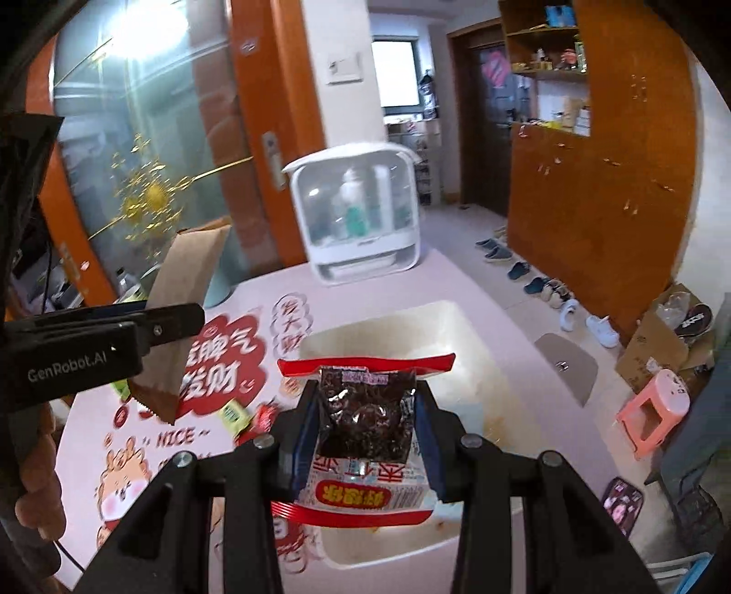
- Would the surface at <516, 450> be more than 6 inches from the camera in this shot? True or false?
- True
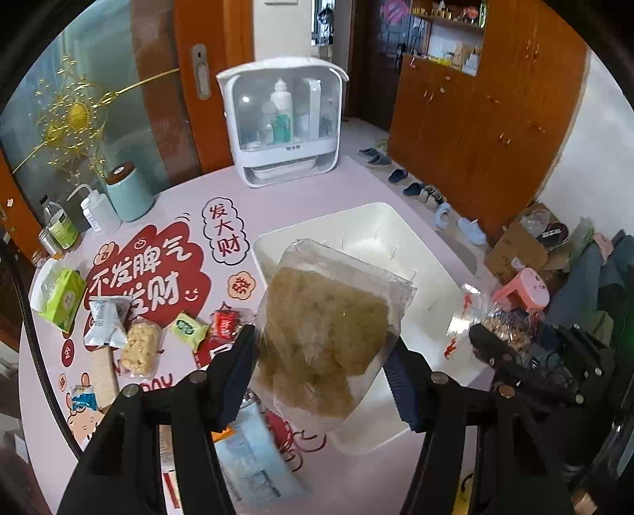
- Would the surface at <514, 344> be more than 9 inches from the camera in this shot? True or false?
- False
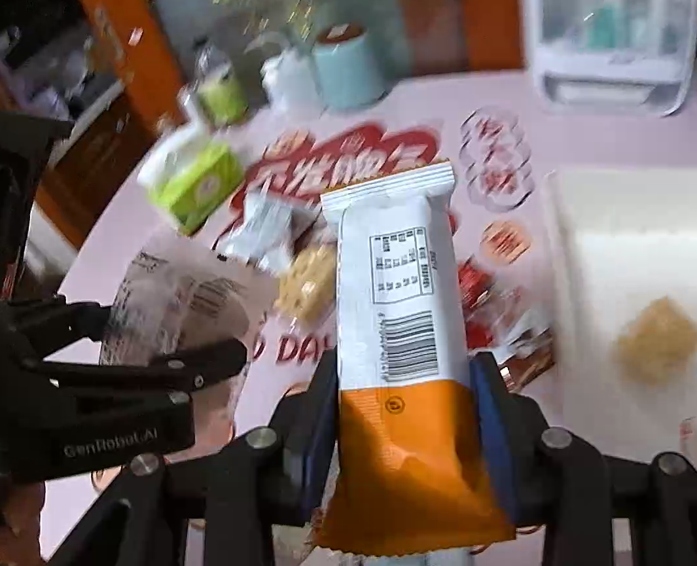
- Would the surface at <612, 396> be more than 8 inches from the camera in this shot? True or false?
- True
